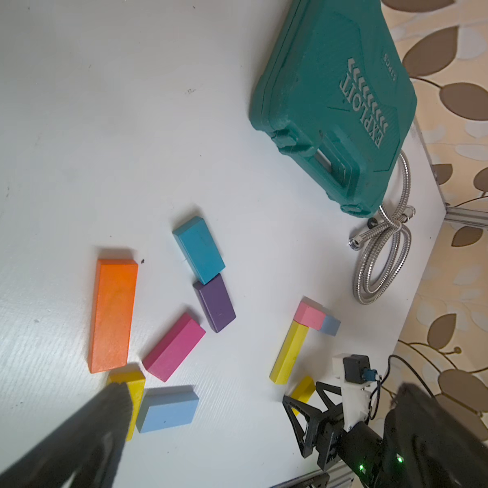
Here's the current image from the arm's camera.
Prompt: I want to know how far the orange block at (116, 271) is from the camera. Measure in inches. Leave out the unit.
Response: 8.7

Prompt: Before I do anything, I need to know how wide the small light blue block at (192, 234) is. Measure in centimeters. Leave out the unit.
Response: 3.1

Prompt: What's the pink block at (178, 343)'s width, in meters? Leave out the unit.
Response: 0.031

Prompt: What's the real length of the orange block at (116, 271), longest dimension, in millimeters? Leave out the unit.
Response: 92

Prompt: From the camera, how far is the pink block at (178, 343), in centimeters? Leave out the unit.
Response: 27.6

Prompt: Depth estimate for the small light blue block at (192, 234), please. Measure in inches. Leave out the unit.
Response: 10.2

